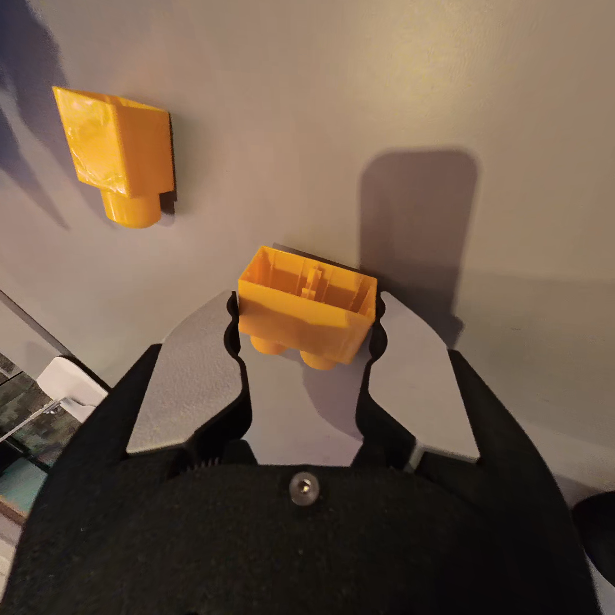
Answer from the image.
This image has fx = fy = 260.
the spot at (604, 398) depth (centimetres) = 13.6
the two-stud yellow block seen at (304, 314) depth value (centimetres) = 11.7
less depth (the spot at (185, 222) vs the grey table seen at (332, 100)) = grey table seen at (332, 100)
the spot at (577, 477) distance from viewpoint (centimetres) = 16.7
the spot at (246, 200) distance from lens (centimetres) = 14.2
